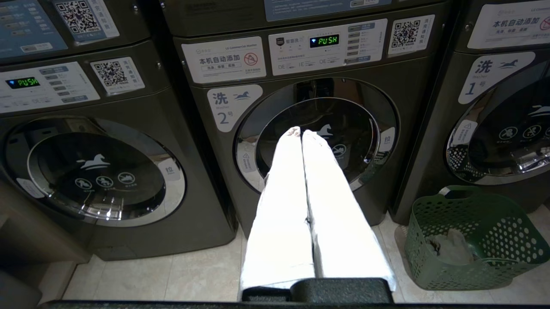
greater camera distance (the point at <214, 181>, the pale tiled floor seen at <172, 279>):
The pale tiled floor seen at <172, 279>
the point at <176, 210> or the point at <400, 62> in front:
The point at <400, 62>
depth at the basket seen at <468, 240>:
1259 mm
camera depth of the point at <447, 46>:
771 mm
